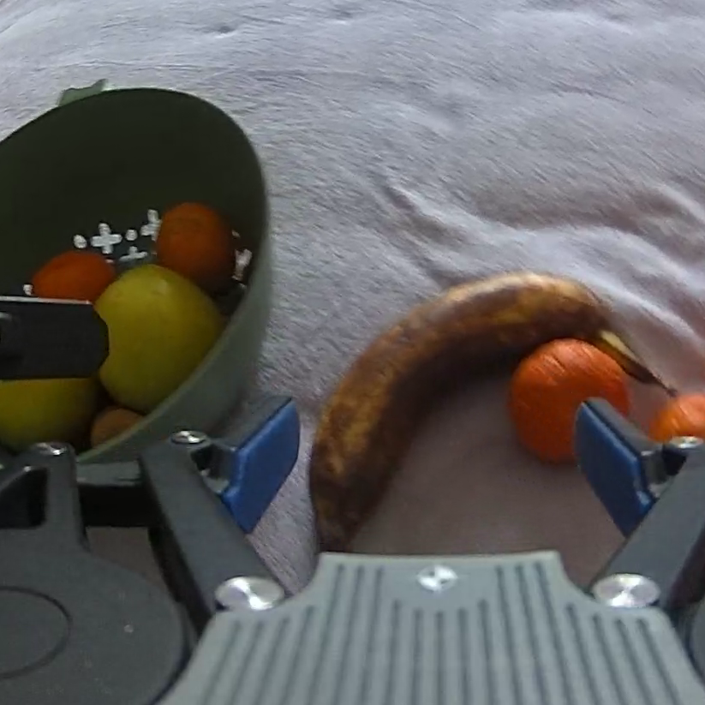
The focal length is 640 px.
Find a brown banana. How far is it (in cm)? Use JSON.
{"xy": [484, 324], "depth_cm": 25.3}
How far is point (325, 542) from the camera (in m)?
0.22
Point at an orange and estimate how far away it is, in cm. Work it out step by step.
Position in the image: (565, 370)
Opposite edges: (518, 437), (608, 356)
Size in the image = √((608 - 518)² + (437 - 356)²) = 121 px
Actual size ≈ 4.5 cm
Depth = focal length · actual size / size in the image = 640 · 4.5 / 121 = 23.8 cm
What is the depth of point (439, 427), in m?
0.25
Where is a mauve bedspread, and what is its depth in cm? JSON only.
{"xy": [665, 57], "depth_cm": 41.3}
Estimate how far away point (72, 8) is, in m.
0.56
